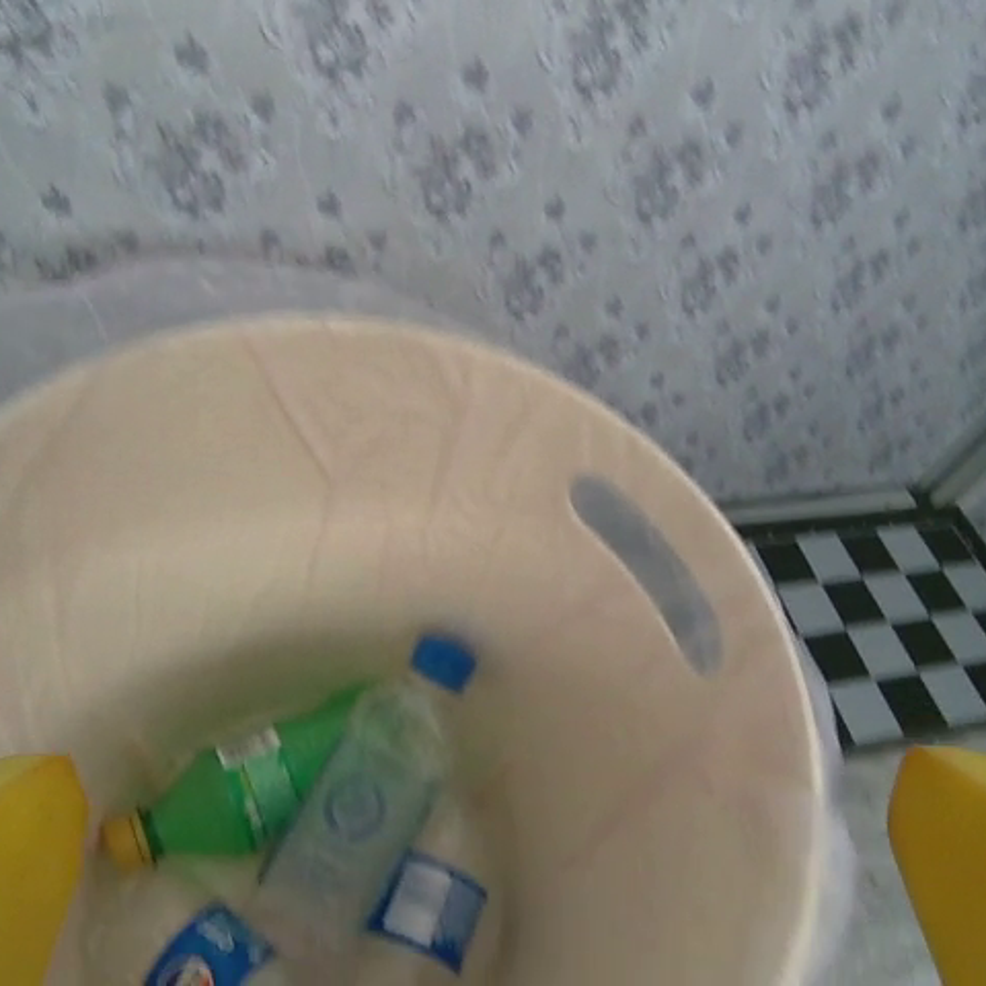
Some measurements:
What's the distance from the claw tips to the bin at (218, 494)? (Unit: mm) Digits only. -> 261
